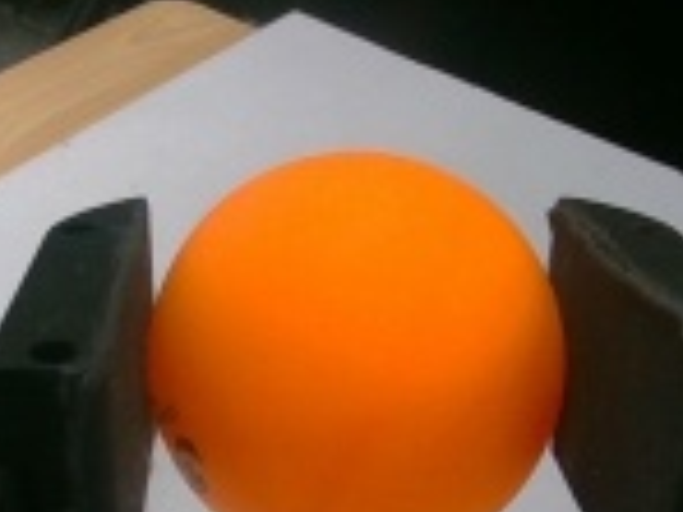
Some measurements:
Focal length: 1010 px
distance camera to the point at x=551, y=154: 54.1 centimetres
depth to the point at x=569, y=94: 138.4 centimetres
distance from the point at x=403, y=39 to the point at x=551, y=154: 102.7 centimetres
the point at x=542, y=80 distance from lens: 140.4 centimetres
the point at x=546, y=186 camera depth: 51.7 centimetres
depth to the point at x=403, y=39: 153.4 centimetres
camera range to the point at x=593, y=159: 54.3 centimetres
